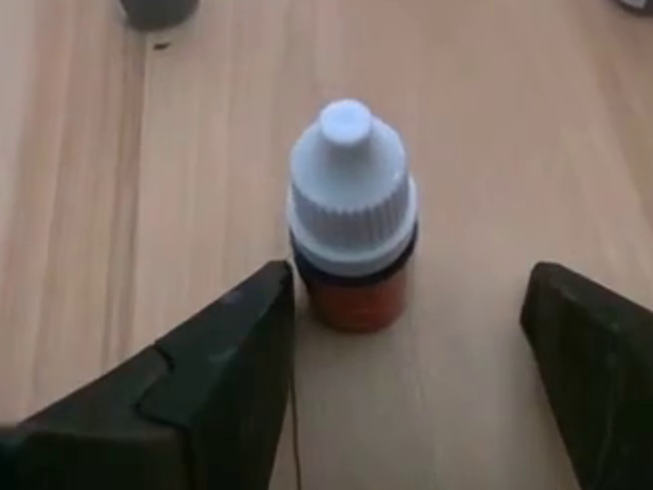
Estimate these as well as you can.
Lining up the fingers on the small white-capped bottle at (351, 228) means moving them 12 mm to the left and 23 mm up.
